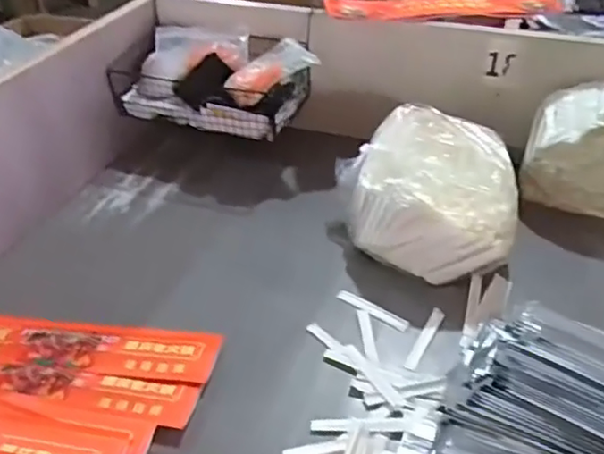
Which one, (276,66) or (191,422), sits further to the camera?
(276,66)

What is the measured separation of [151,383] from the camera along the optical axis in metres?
0.595

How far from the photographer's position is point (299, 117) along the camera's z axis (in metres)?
0.897

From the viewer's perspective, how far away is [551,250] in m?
0.768

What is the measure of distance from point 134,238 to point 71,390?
26.9cm

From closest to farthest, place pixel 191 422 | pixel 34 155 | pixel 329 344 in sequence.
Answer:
pixel 191 422 → pixel 329 344 → pixel 34 155

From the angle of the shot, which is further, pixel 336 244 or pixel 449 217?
pixel 336 244

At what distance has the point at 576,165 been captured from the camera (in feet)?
2.609

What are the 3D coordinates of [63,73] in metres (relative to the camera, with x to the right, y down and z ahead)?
(-0.313, -0.201, 0.787)

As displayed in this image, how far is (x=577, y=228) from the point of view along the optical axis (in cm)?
80.9

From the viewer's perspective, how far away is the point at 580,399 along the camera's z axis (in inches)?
19.38

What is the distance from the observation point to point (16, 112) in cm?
74.7

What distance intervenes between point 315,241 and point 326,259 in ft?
0.122

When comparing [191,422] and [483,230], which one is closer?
[191,422]

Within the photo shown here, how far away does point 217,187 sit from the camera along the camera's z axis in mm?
876

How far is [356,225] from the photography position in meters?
0.751

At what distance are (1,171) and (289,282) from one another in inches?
15.70

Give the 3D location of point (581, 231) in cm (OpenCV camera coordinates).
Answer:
(37.3, 0.7, 80.1)

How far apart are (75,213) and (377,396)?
1.656 feet

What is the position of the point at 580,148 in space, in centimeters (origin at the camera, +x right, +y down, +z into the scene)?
(36.3, -10.2, 78.1)

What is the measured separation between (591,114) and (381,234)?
316 millimetres

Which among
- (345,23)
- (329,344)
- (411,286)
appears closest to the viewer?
(329,344)

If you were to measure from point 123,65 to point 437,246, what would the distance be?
553 millimetres
